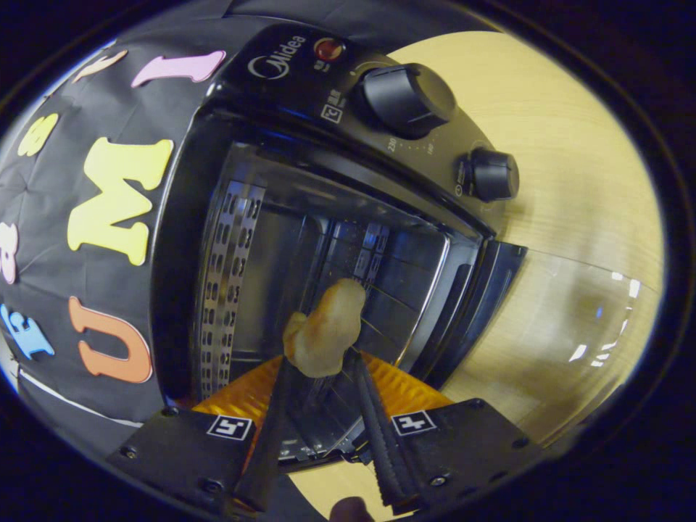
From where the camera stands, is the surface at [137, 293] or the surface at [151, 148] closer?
the surface at [151, 148]
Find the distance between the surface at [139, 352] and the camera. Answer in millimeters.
393 mm
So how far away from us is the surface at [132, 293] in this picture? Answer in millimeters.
411 mm
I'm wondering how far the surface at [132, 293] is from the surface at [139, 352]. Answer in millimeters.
193 mm
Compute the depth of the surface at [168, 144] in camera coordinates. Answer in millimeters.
380 mm
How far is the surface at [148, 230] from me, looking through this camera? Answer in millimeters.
412 mm
